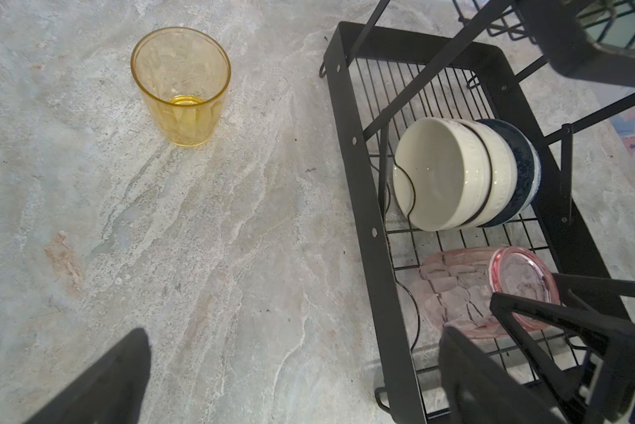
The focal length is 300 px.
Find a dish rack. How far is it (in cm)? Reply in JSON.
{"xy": [396, 67], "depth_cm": 47.7}
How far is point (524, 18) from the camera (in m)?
0.161
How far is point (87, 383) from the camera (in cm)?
7.0
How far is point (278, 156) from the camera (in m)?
0.357
